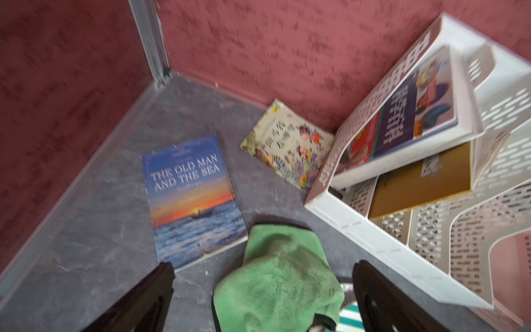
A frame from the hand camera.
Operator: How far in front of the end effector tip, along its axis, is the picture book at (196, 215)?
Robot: 7.8 inches
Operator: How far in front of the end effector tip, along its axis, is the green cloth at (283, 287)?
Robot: 4.3 inches
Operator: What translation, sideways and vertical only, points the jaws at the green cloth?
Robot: Right: 1.2 inches, then down: 7.6 inches
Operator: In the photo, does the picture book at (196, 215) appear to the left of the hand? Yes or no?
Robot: Yes
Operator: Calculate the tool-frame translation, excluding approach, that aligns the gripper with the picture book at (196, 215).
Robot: Left: 4.7 inches, then down: 5.4 inches
